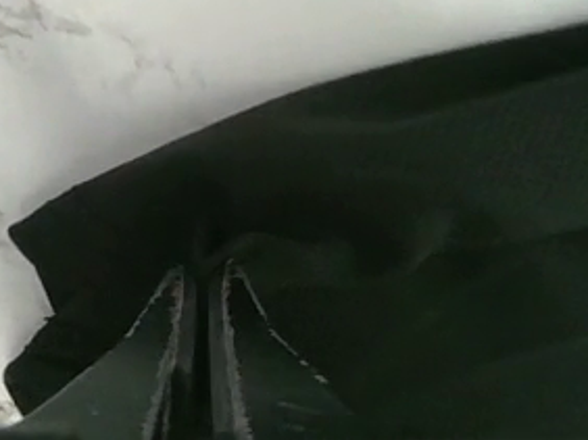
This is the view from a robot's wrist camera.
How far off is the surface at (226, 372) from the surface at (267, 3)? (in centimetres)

approximately 7.8 cm

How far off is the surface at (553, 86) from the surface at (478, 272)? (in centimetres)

approximately 3.8 cm

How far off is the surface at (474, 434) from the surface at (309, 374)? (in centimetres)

approximately 8.4 cm

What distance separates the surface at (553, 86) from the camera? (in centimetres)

approximately 15.0 cm

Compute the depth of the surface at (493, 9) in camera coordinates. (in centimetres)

approximately 15.2 cm

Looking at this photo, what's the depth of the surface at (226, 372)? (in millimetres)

approximately 97 mm

